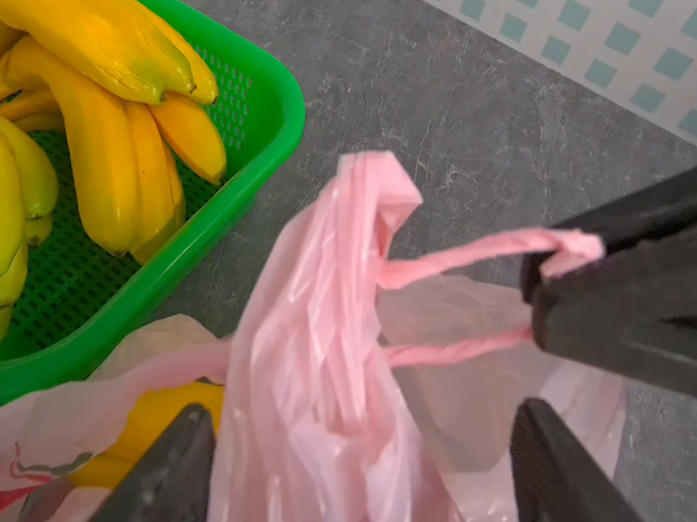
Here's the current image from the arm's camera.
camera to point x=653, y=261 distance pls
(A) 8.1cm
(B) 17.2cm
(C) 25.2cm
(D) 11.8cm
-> (A)
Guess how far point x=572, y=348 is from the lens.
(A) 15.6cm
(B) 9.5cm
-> (B)
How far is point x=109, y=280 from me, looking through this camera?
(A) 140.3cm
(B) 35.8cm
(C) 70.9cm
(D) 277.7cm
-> (B)
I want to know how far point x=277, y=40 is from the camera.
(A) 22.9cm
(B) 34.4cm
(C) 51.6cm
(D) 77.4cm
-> (C)
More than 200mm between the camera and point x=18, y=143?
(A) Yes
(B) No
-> (A)
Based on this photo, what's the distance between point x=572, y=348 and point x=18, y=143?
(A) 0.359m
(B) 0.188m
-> (A)
